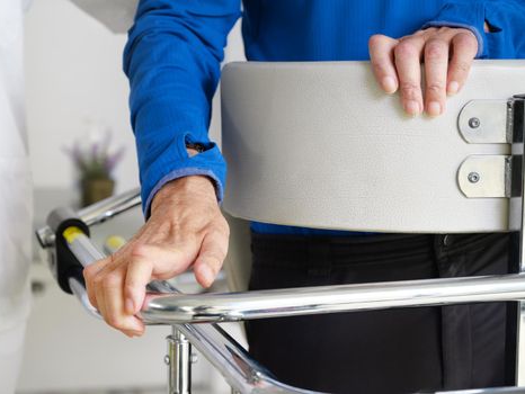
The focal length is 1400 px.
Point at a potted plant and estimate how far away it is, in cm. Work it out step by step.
Pixel: (95, 168)
Endpoints: (95, 140), (95, 202)
Apparent size = 202 - 140 = 62 px
Real size: about 19.0 cm
Depth = focal length * real size / apparent size = 1400 * 19.0 / 62 = 429.0 cm
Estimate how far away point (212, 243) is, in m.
1.601
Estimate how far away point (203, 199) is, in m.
1.685
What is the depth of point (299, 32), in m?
2.029
